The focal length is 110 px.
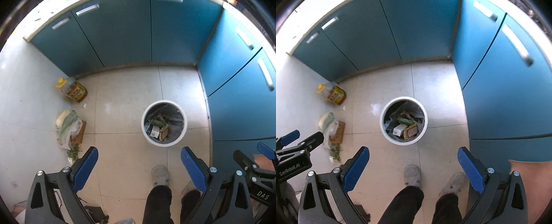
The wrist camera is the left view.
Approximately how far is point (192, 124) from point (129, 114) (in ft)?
1.675

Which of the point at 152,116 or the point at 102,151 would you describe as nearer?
the point at 152,116

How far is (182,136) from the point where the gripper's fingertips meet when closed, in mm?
447

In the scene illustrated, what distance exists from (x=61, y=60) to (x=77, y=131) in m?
0.608

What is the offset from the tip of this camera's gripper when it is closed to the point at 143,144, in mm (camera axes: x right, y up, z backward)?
(40, -171, -638)

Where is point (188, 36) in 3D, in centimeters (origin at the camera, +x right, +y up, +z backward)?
(33.1, 52.8, -47.8)

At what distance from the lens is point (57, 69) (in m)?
0.667

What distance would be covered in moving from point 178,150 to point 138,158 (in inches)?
12.17

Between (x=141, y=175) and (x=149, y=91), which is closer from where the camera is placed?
(x=141, y=175)

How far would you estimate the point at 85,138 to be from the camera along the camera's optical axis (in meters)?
0.827

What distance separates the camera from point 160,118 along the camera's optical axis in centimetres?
64.4

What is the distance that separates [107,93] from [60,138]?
551 millimetres

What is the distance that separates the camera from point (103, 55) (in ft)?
2.199

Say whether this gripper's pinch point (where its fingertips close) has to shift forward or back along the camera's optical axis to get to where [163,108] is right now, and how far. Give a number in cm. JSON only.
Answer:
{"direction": "forward", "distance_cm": 46.6}

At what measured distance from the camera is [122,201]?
2.243 ft

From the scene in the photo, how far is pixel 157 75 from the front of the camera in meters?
0.867

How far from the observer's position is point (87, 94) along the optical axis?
2.984 feet

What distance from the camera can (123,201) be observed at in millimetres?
685

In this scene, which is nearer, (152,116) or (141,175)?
(152,116)

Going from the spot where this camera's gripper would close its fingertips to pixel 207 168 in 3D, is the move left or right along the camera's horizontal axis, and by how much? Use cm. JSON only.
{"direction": "right", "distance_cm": 5.9}

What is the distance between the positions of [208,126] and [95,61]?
107.2 cm

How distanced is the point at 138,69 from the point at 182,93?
0.438 metres

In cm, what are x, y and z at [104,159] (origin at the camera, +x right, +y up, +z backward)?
(-27.2, -34.5, -77.5)

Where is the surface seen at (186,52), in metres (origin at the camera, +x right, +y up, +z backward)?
(0.376, 0.500, -0.643)

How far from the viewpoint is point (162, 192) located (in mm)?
486
